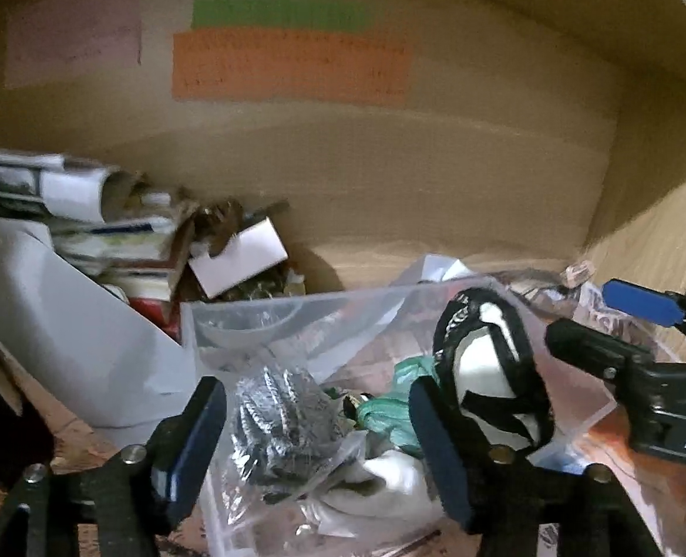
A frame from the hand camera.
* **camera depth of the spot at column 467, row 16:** 257 mm
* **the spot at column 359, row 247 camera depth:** 370 mm
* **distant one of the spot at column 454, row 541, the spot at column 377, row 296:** the spot at column 377, row 296
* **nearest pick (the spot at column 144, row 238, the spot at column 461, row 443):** the spot at column 461, row 443
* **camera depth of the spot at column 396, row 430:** 184 mm
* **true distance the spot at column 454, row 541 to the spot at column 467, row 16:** 414 mm
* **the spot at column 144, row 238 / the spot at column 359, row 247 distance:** 219 mm
